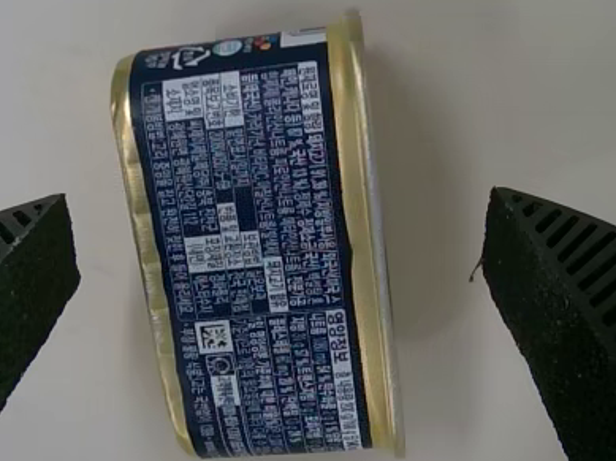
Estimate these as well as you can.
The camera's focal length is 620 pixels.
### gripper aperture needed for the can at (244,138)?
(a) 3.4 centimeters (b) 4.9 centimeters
(b)

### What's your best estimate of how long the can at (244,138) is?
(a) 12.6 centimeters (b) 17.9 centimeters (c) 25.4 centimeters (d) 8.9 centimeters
(d)

